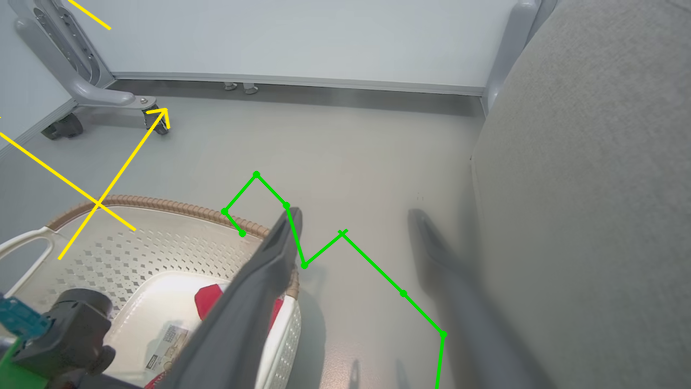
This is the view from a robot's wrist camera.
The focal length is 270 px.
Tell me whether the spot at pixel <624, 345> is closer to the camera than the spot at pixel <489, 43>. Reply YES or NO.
YES

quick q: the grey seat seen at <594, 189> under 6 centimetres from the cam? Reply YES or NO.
NO

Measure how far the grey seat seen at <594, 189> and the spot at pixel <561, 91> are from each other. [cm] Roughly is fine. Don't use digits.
nine centimetres

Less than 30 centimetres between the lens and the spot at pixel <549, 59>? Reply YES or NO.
YES

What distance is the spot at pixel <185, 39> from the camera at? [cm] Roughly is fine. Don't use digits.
fifty-eight centimetres

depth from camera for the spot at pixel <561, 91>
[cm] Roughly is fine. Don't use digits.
eighteen centimetres

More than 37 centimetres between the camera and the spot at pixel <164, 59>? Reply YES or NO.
YES

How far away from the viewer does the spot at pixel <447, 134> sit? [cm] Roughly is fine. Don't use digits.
fifty-seven centimetres

